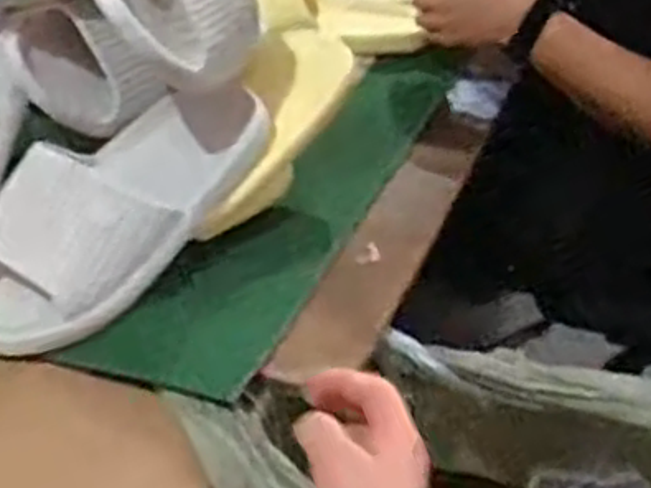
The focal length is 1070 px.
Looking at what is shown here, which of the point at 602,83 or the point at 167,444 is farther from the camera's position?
the point at 602,83

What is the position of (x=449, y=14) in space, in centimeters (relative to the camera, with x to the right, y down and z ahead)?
(13.1, -24.4, 112.7)

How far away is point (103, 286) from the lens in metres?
0.719

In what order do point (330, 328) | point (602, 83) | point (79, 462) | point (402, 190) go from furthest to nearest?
1. point (602, 83)
2. point (402, 190)
3. point (330, 328)
4. point (79, 462)

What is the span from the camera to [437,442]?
962 millimetres

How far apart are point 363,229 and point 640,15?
2.245ft

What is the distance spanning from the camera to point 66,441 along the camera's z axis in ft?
2.171

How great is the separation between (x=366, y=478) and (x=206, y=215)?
1.032 ft

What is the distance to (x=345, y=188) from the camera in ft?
3.039

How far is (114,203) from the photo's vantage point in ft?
2.377

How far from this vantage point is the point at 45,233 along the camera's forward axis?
732 millimetres

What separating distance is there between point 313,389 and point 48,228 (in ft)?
0.755

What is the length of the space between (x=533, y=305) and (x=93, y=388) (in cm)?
81.2

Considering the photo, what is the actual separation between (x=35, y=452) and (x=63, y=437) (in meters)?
0.019

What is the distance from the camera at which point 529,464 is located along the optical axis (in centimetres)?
91.8

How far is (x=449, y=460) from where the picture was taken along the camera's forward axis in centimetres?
95.7

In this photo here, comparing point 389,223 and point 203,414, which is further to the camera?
point 389,223

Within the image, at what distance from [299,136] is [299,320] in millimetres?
183

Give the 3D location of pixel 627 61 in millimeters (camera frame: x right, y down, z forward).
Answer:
(331, -200, 1166)

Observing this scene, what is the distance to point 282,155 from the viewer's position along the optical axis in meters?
0.867

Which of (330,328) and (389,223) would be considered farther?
(389,223)

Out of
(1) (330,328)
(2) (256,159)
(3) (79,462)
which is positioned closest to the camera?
(3) (79,462)

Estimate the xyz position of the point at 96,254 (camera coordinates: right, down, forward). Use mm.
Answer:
(-153, 7, 716)
